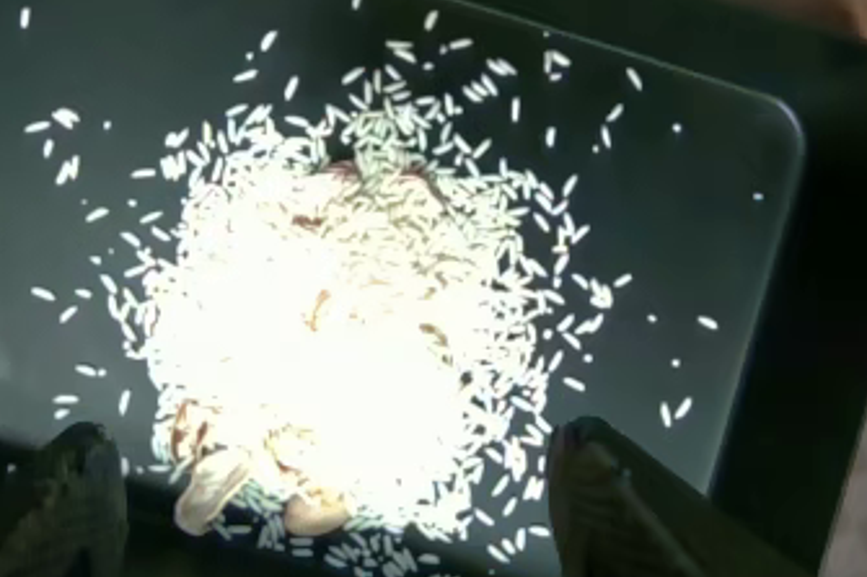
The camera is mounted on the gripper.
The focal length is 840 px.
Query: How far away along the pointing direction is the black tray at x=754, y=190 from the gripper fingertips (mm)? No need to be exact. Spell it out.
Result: one hundred forty-three millimetres
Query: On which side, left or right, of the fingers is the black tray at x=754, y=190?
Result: right
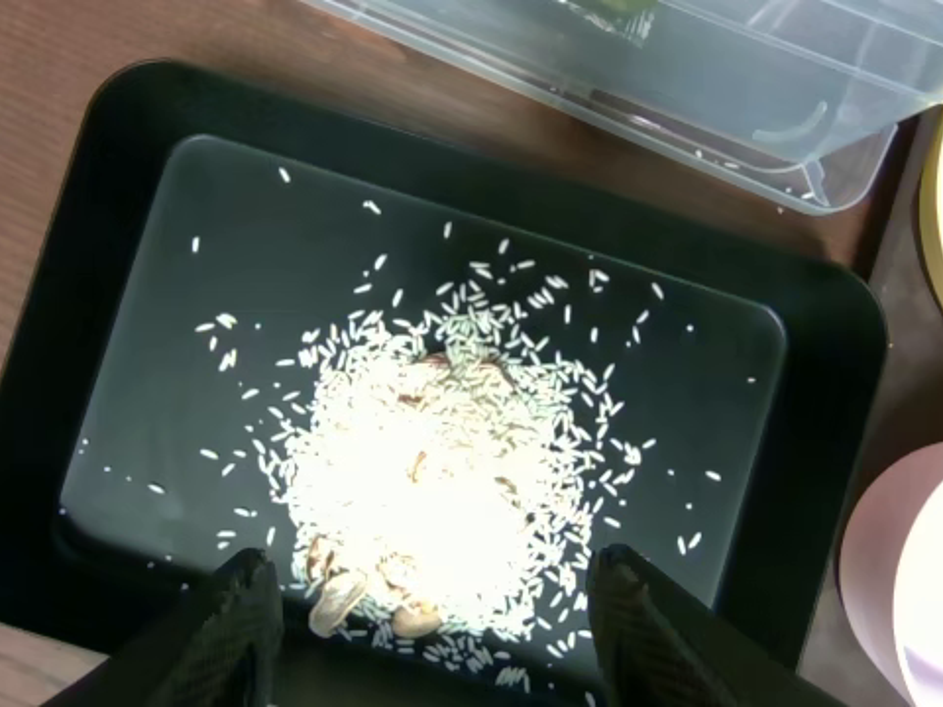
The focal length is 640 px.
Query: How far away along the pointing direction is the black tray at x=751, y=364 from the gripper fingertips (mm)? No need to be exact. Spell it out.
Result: one hundred forty-six millimetres
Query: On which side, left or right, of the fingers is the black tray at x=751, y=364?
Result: right
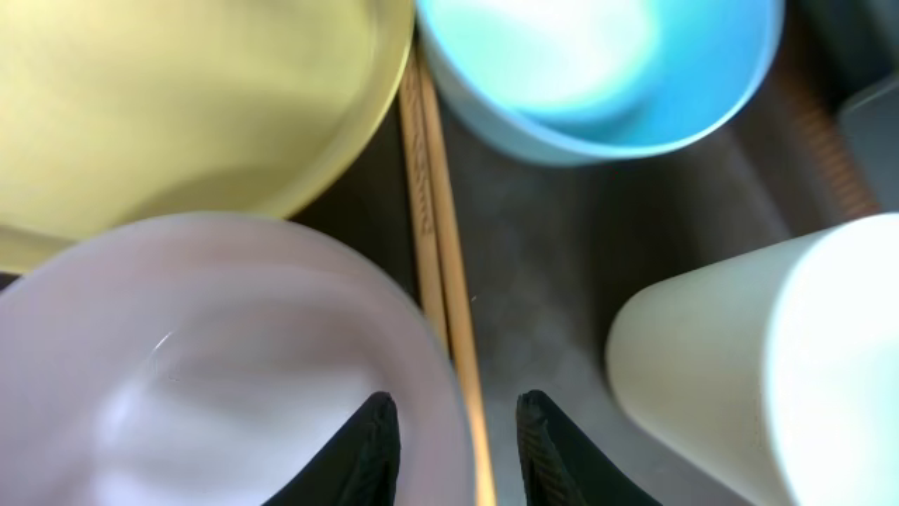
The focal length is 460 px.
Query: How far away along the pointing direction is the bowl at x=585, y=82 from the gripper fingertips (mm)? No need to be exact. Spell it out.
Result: one hundred seventeen millimetres
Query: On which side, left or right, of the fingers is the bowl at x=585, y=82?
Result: right
